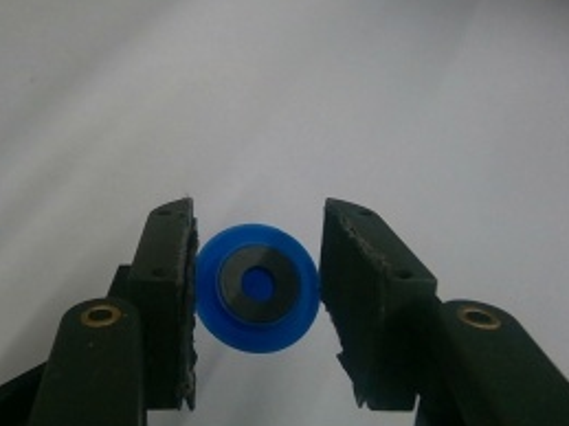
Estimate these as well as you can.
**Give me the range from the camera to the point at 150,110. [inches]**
Estimated at 7.1 in.

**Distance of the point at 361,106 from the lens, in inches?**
Maybe 8.3 in.

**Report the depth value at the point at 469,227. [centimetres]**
Somewhere near 19.4 cm.

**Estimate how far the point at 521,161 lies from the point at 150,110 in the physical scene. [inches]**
6.3 in or so.

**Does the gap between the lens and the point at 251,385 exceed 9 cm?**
yep

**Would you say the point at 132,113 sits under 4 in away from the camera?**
nope

